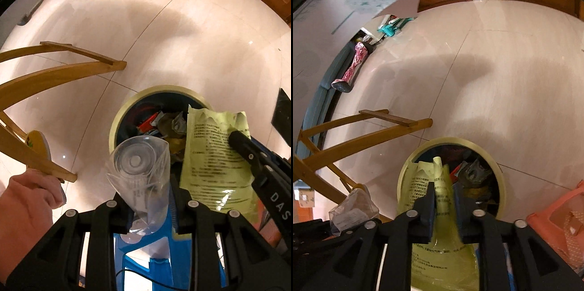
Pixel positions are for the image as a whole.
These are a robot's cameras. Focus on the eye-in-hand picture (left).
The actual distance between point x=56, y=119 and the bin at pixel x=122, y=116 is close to 19.6 inches.
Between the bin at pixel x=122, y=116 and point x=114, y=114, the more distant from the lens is point x=114, y=114.
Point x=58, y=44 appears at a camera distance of 14.7 inches.
